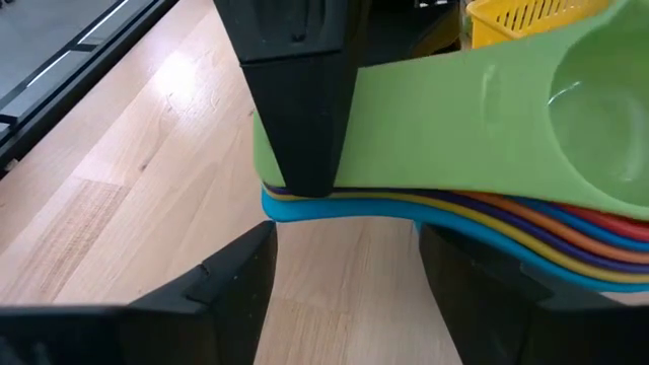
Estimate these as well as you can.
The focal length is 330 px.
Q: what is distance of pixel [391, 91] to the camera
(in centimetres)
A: 8.3
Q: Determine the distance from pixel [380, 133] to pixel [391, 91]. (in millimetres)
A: 11
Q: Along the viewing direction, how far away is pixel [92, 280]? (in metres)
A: 0.160
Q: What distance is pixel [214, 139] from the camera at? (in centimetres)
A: 21.2
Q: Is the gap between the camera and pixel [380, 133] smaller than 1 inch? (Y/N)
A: N.
